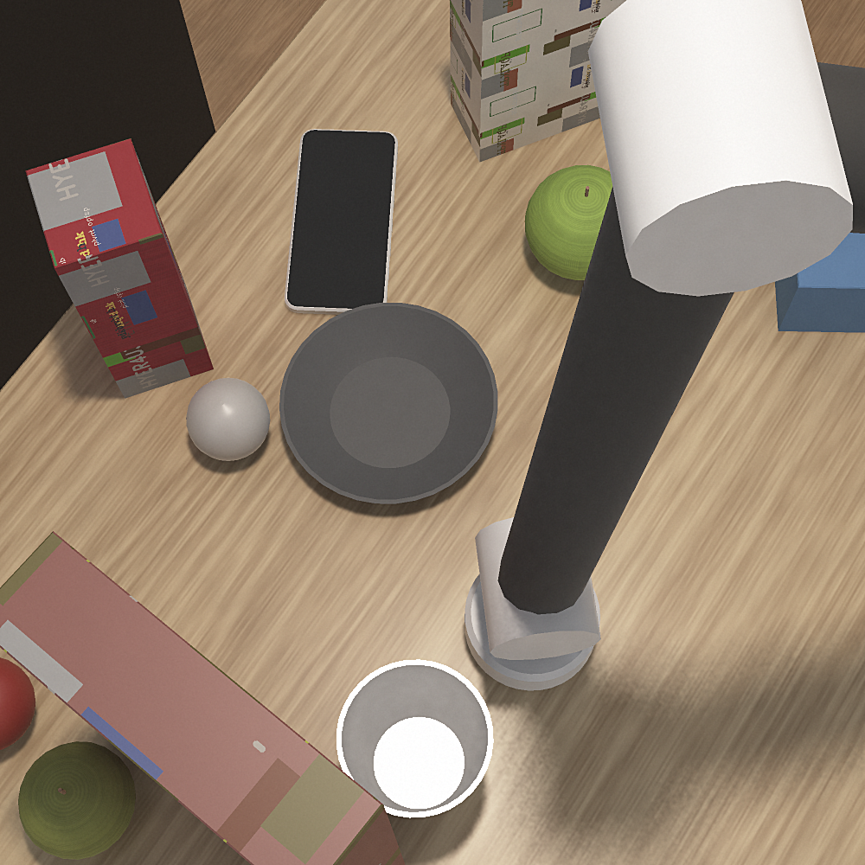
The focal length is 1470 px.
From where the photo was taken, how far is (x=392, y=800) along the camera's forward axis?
92.9cm

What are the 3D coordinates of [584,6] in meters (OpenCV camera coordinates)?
(0.101, -0.284, 0.982)

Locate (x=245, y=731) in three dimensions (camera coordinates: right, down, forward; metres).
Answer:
(-0.084, 0.134, 0.660)

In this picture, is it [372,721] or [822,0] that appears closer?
[372,721]

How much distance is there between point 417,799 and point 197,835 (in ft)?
0.461

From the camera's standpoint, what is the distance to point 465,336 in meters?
1.028

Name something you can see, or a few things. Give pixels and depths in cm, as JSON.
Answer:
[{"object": "phone", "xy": [342, 221], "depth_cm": 108.3}, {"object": "box", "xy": [119, 266], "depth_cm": 88.4}]

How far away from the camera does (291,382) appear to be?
102.0 cm

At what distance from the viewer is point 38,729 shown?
3.136ft

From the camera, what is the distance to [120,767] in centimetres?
90.2

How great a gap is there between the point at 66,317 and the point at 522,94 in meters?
0.366

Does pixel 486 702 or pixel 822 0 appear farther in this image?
pixel 822 0

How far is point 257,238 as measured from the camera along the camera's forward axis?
1.088 m

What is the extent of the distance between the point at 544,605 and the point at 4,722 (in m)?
0.349

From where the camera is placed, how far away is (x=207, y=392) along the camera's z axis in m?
0.985

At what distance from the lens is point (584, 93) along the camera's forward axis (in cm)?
108.0

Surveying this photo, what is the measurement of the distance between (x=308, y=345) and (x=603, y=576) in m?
0.259

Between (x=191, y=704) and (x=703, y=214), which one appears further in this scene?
(x=191, y=704)
